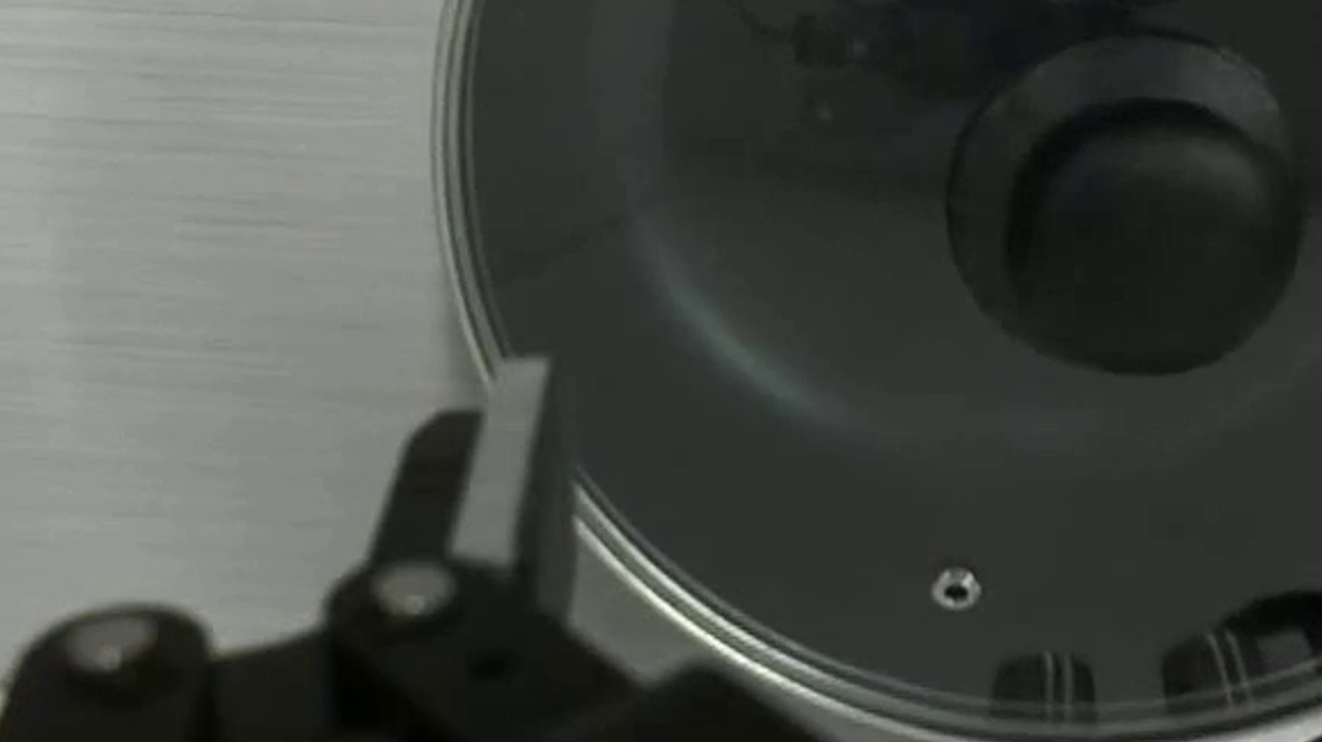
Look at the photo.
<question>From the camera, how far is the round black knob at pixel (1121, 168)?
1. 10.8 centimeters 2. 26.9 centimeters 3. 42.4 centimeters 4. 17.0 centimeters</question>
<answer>2</answer>
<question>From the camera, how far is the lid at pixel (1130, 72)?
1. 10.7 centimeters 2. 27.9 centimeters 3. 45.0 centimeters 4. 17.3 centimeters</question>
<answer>2</answer>
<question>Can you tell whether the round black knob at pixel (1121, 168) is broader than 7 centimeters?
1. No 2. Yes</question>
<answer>1</answer>
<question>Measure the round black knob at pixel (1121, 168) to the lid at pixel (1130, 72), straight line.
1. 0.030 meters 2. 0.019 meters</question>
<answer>2</answer>
